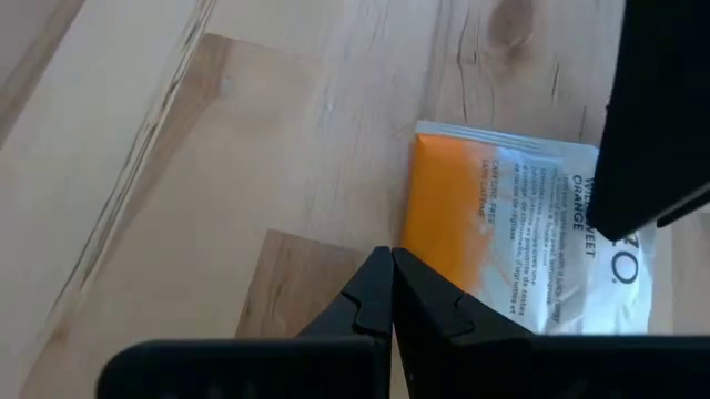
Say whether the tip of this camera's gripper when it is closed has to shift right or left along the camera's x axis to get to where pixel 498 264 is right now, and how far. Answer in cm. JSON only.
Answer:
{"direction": "right", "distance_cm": 2.7}

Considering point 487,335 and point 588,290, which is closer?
point 487,335

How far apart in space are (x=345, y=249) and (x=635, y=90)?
0.276 ft

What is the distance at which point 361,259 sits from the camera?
4.08 inches

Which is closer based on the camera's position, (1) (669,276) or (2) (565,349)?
(2) (565,349)

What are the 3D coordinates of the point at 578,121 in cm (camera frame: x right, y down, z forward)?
(7.0, -2.6, 11.5)

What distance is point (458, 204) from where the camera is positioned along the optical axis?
0.101 meters

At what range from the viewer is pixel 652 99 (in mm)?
84

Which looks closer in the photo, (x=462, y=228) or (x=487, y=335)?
(x=487, y=335)

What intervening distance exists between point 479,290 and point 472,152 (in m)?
0.039

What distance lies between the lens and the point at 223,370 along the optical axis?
0.035 meters

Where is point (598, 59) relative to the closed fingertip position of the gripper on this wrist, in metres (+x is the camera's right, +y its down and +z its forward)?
(0.073, -0.069, 0.016)

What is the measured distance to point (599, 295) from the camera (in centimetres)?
9.6

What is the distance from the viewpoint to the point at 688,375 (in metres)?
0.035

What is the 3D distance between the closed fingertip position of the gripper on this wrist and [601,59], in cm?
10.3

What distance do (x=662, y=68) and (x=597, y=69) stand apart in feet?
0.162

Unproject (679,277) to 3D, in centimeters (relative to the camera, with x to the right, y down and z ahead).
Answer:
(9.4, 2.3, 10.5)

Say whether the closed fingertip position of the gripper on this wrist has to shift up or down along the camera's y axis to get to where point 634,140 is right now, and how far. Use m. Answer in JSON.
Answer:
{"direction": "up", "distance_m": 0.034}

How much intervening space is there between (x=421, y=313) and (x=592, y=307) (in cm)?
5.5

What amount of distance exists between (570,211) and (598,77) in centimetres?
5.6

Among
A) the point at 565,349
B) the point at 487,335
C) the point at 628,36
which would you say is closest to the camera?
the point at 565,349

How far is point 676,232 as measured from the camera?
10.9cm

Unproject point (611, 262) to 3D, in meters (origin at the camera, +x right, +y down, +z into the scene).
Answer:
(0.069, 0.017, 0.099)

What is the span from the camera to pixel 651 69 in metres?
0.082

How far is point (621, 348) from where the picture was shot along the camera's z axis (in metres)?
0.035

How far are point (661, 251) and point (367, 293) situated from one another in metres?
0.094

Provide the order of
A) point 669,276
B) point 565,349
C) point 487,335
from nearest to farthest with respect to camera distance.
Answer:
1. point 565,349
2. point 487,335
3. point 669,276
